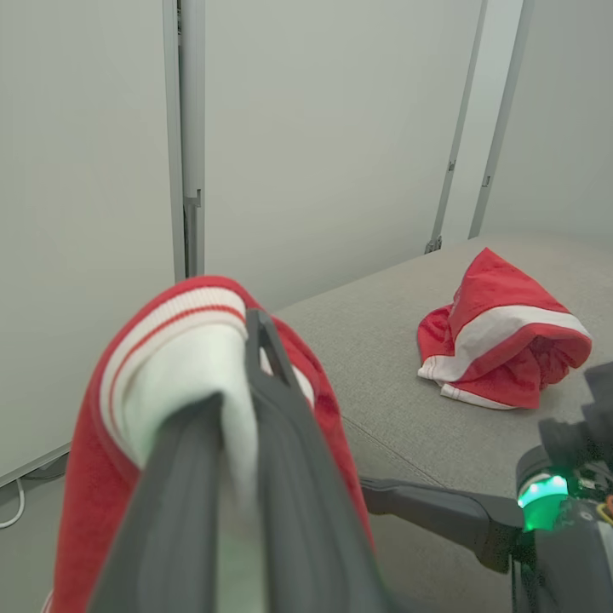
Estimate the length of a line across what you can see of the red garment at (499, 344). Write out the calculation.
Actual span: about 14.3 cm
Edges: (454, 398), (545, 291)
Apparent span = sqrt((545 - 454)^2 + (398 - 291)^2) = 140 px
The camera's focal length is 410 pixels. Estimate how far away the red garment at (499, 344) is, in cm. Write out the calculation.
Depth = focal length * actual span / apparent span = 410 * 14.3 / 140 = 41.9 cm
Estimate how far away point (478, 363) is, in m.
0.43
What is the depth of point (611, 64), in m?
1.04
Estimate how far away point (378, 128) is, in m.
1.09
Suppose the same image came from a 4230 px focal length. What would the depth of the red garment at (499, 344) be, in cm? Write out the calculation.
Depth = focal length * actual span / apparent span = 4230 * 14.3 / 140 = 432.1 cm
